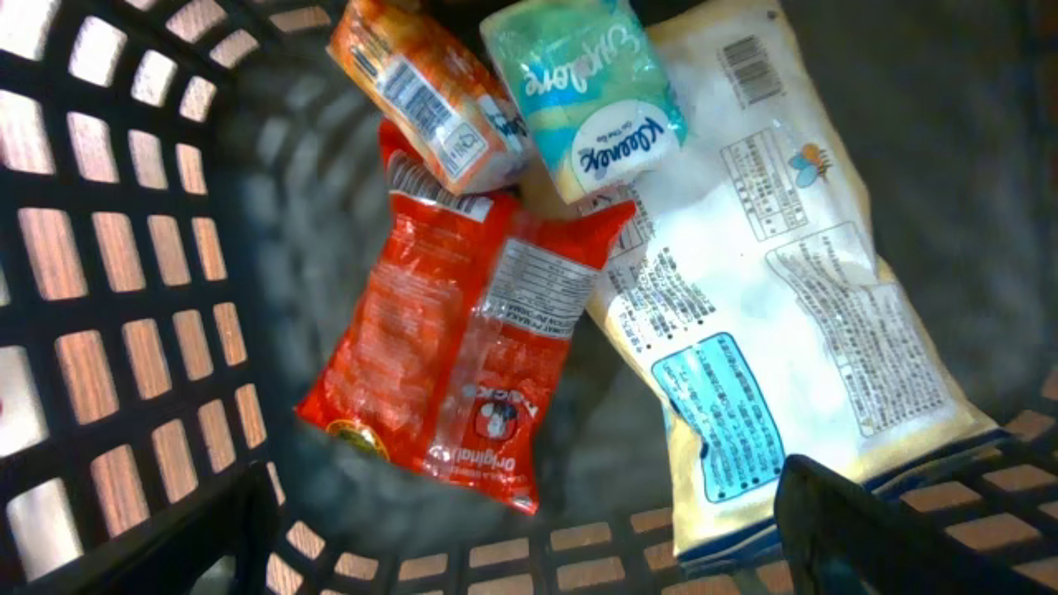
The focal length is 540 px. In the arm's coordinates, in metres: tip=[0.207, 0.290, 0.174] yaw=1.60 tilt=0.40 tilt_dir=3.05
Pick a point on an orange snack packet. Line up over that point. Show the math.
Orange snack packet: at (432, 390)
Going straight down, the gripper lands at: (513, 367)
Offset right in the picture: about -0.030 m
Offset up in the picture: about -0.008 m
Picture right, in the arm's axes = (cos(yaw), sin(yaw)) = (cos(1.60), sin(1.60)) = (-0.029, 1.000)
Picture up, in the arm's axes = (-sin(yaw), cos(yaw)) = (-1.000, -0.029)
Move = offset right * picture right + offset up * picture up = -0.030 * (-0.029, 1.000) + (-0.008) * (-1.000, -0.029) = (0.009, -0.030) m
New position = tip + move = (0.207, 0.290) + (0.009, -0.030) = (0.216, 0.260) m
Distance to move = sqrt(0.009^2 + (-0.030)^2) = 0.031 m
Lined up to begin with (within 0.02 m)? 0.031 >= 0.02, so no
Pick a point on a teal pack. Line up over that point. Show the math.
Teal pack: at (571, 50)
Going straight down, the gripper lands at: (513, 367)
Offset right in the picture: about 0.018 m
Offset up in the picture: about 0.113 m
Picture right, in the arm's axes = (cos(yaw), sin(yaw)) = (cos(1.60), sin(1.60)) = (-0.029, 1.000)
Picture up, in the arm's axes = (-sin(yaw), cos(yaw)) = (-1.000, -0.029)
Move = offset right * picture right + offset up * picture up = 0.018 * (-0.029, 1.000) + 0.113 * (-1.000, -0.029) = (-0.114, 0.015) m
New position = tip + move = (0.207, 0.290) + (-0.114, 0.015) = (0.093, 0.305) m
Distance to move = sqrt((-0.114)^2 + 0.015^2) = 0.115 m
Lined up to begin with (within 0.02 m)? 0.115 >= 0.02, so no
